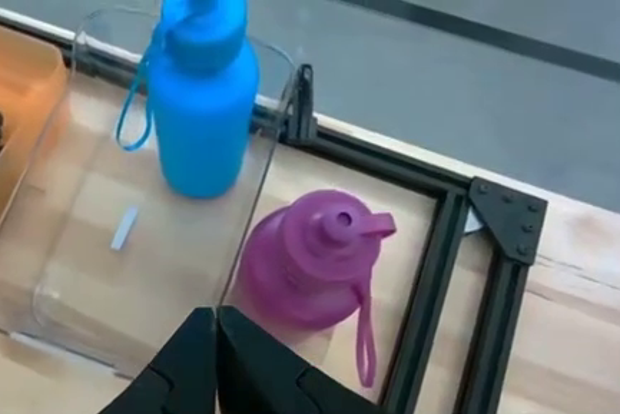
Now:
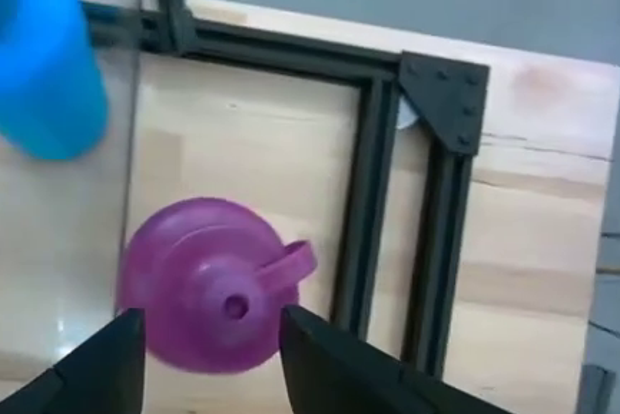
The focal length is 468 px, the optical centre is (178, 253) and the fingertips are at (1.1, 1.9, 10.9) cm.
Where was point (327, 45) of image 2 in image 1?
[414, 161]
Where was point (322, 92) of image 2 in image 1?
[406, 196]
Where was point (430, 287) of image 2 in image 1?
[481, 369]
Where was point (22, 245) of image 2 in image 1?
[149, 255]
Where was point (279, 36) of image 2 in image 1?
[379, 148]
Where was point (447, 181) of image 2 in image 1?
[504, 282]
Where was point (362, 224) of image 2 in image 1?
[426, 300]
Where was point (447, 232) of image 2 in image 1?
[501, 324]
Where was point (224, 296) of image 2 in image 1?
[338, 211]
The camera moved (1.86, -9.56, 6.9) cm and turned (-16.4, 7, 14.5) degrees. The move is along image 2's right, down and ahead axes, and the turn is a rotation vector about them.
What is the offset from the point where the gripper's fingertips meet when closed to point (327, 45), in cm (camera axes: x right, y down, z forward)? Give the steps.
In image 1: (414, 161)
Lens distortion: small
Corrected for the turn = (414, 161) rotated by (16.4, -7, -14.5) degrees = (320, -36)
Disparity in y = -36 - 45 = -81 px
Pixels from centre = -36 - 253 = -289 px
Depth = (focal length · move down - pixels from centre · move ahead) / disparity = (468 · (-9.56) - (-289) · 6.9) / (-81) = (-4474.08 - (-1994.1)) / (-81) = -2479.98 / (-81) = 30.6 cm
Right of the camera = (x - centre x) · depth / focal length = (327 - 178) · 30.6 / 468 = 9.7 cm
Down from the camera = (y - centre y) · depth / focal length = (45 - 253) · 30.6 / 468 = -13.6 cm
Offset = (right, down, depth) - fingertips = (9.7, -13.6, 30.6) - (1.1, 1.9, 10.9) = (8.6, -15.5, 19.7) cm
Is that point where the fingertips would close? no
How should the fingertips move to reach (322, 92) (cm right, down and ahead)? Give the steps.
In image 1: (406, 196)
Lens distortion: small
Corrected for the turn = (406, 196) rotated by (16.4, -7, -14.5) degrees = (318, 6)
Disparity in y = 6 - 92 = -86 px
Pixels from centre = 6 - 253 = -247 px
Depth = (focal length · move down - pixels from centre · move ahead) / disparity = (468 · (-9.56) - (-247) · 6.9) / (-86) = (-4474.08 - (-1704.3)) / (-86) = -2769.78 / (-86) = 32.2 cm
Right of the camera ≈ 10.0 cm
Down from the camera ≈ -11.2 cm
Offset = (right, down, depth) - fingertips = (10.0, -11.2, 32.2) - (1.1, 1.9, 10.9) = (8.9, -13.1, 21.3) cm
Is that point where the fingertips would close? no
